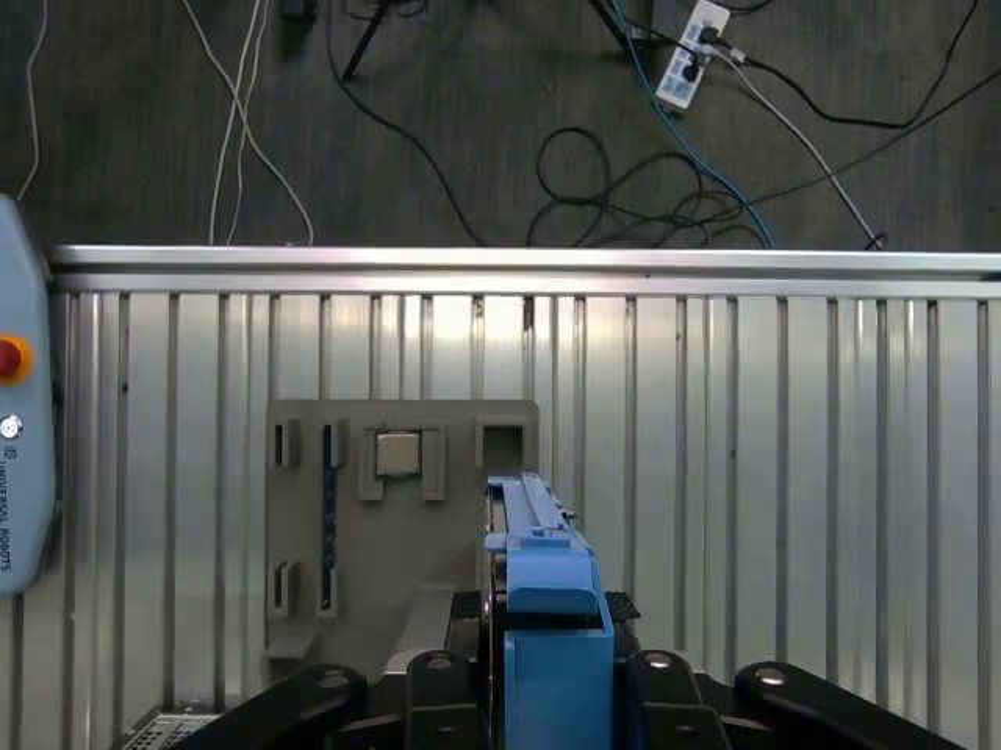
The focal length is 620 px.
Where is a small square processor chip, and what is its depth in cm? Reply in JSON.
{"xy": [402, 453], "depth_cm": 46.7}
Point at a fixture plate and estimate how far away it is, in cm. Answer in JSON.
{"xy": [315, 627], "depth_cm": 47.3}
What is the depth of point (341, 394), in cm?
48.5
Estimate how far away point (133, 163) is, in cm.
134.0
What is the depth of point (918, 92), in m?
1.347
